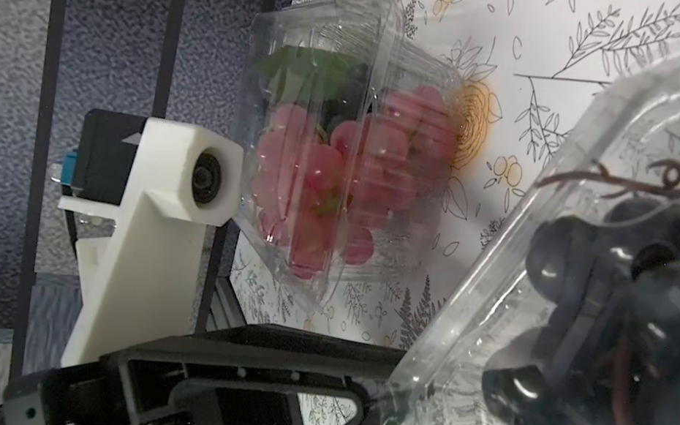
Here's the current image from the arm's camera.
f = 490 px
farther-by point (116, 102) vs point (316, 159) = 342 millimetres.
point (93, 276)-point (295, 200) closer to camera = Point (93, 276).
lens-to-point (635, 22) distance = 160 millimetres.
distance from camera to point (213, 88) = 597 millimetres.
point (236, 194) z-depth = 202 millimetres.
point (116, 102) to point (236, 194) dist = 423 millimetres.
